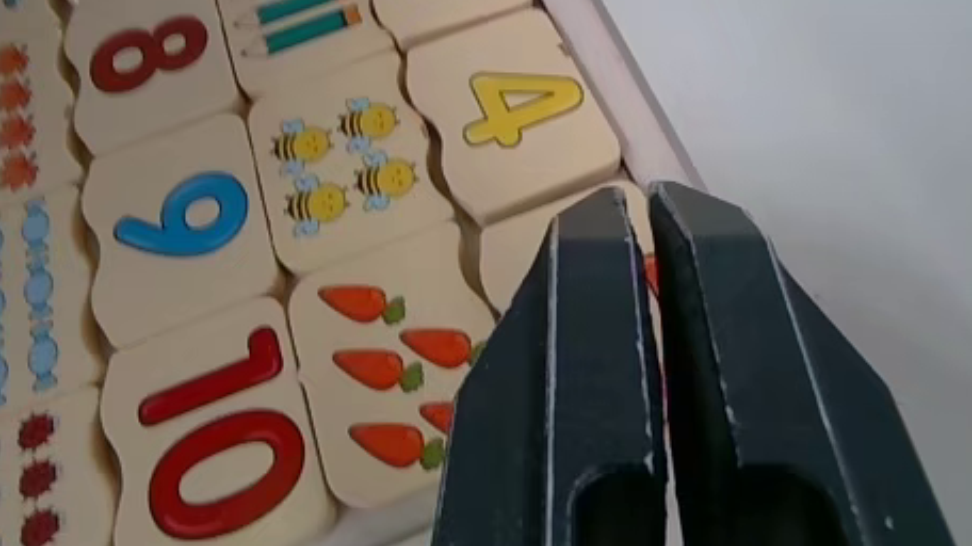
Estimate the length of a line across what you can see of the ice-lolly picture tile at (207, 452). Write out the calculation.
Real size ≈ 2.6 cm
Endpoints: (122, 475), (310, 426)
Size in pixels = √((310 - 122)² + (475 - 426)²) = 194 px
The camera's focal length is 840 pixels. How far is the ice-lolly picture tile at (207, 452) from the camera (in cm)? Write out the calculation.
Depth = focal length × real size / size in pixels = 840 × 2.6 / 194 = 11.3 cm
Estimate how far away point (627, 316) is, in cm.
7.0
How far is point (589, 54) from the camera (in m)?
0.15
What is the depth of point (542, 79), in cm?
14.1
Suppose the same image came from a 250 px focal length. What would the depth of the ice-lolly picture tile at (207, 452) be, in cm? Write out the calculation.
Depth = focal length × real size / size in pixels = 250 × 2.6 / 194 = 3.4 cm
